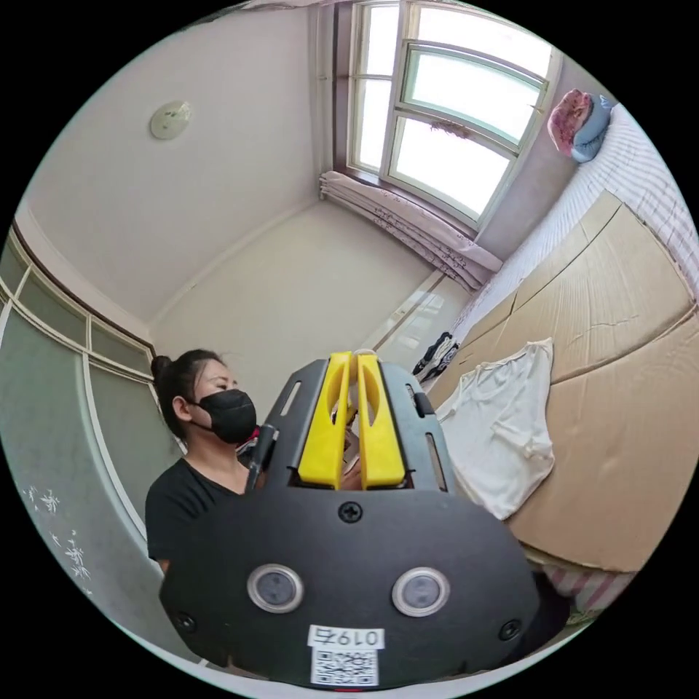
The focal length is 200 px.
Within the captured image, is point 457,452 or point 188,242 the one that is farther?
point 188,242

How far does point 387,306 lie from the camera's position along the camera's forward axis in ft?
8.959

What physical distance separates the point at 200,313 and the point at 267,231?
1.948m

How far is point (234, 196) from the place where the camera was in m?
2.317

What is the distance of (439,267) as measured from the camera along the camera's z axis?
282.6 centimetres

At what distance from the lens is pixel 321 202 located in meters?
3.541

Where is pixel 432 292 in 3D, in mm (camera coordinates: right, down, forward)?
(1196, -891, 2744)

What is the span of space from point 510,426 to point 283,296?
2.967 metres

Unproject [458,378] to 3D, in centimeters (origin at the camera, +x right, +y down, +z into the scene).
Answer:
(63.3, 14.8, 109.3)

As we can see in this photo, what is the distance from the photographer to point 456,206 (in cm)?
238.3

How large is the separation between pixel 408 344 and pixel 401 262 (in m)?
1.429

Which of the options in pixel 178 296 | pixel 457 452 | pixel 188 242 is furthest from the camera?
pixel 178 296

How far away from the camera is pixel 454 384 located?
109.1cm

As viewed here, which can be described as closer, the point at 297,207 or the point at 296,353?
the point at 296,353

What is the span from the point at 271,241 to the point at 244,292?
3.760 ft

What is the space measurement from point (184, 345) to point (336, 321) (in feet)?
8.208

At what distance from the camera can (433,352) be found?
167.0 cm

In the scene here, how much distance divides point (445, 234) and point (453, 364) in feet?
6.940

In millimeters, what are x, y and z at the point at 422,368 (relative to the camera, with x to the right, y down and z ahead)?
(667, 131, 1809)

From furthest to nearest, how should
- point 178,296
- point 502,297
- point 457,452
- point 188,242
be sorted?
point 178,296 → point 188,242 → point 502,297 → point 457,452

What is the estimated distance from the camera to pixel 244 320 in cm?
272.2

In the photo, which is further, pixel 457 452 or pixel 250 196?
pixel 250 196

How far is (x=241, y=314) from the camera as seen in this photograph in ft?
9.019
